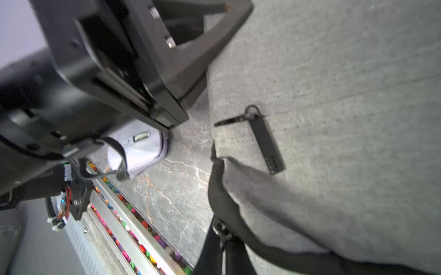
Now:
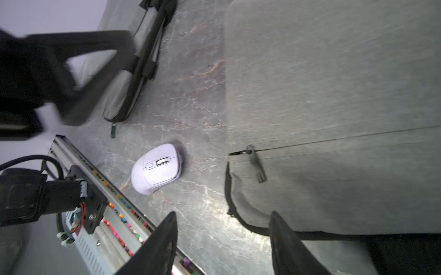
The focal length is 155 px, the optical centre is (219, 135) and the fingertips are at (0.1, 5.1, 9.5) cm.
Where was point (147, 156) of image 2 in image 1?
[122, 132]
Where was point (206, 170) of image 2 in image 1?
[196, 147]
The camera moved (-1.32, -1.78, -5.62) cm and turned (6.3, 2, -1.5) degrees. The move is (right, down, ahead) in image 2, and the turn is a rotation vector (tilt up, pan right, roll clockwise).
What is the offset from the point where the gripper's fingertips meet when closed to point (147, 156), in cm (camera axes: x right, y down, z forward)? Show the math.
Match in image 1: (122, 132)
Lens distortion: small
With the camera's turn undone = (122, 132) rotated by (-6.3, -2, 1.5) degrees = (114, 147)
Shift in x = 114 − 147 = -33 px
Pixels from centre = 114 − 219 = -105 px
Depth = (focal length × move right − pixels from centre × move ahead) / shift = (155 × (-1.32) − (-105) × (-5.62)) / (-33) = (-204.6 − 590.1) / (-33) = -794.7 / (-33) = 24.1 cm
Right of the camera ≈ -11.3 cm
Down from the camera ≈ 3.0 cm
Offset = (right, down, depth) − fingertips = (-11.3, 3.0, 24.1) − (0.1, 5.1, 9.5) = (-11.4, -2.1, 14.6) cm
Between the fingers? no
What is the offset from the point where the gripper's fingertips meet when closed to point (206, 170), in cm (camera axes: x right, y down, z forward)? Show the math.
Match in image 1: (196, 147)
Lens distortion: small
With the camera's turn undone = (196, 147) rotated by (-6.3, -2, 1.5) degrees = (190, 164)
Shift in x = 190 − 206 = -16 px
Pixels from centre = 190 − 219 = -29 px
Depth = (focal length × move right − pixels from centre × move ahead) / shift = (155 × (-1.32) − (-29) × (-5.62)) / (-16) = (-204.6 − 162.98) / (-16) = -367.58 / (-16) = 23.0 cm
Right of the camera ≈ -2.0 cm
Down from the camera ≈ 4.8 cm
Offset = (right, down, depth) − fingertips = (-2.0, 4.8, 23.0) − (0.1, 5.1, 9.5) = (-2.1, -0.3, 13.5) cm
Between the fingers? no
